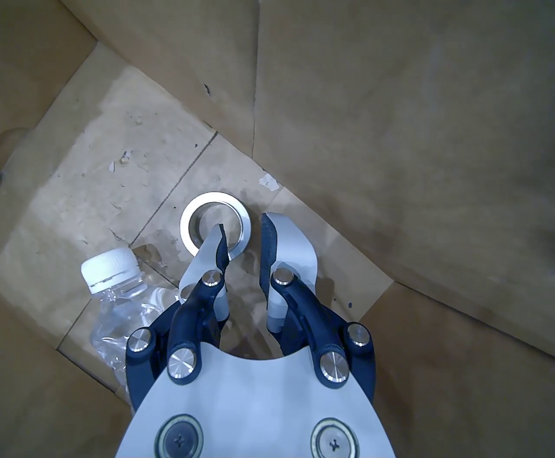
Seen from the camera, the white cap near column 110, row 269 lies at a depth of 0.12 m.
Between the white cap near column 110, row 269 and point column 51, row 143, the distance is 0.11 m.
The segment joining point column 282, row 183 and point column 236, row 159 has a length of 0.04 m.
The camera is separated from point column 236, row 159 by 0.16 m.
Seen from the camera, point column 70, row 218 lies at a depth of 0.15 m.
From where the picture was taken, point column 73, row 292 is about 0.16 m away.
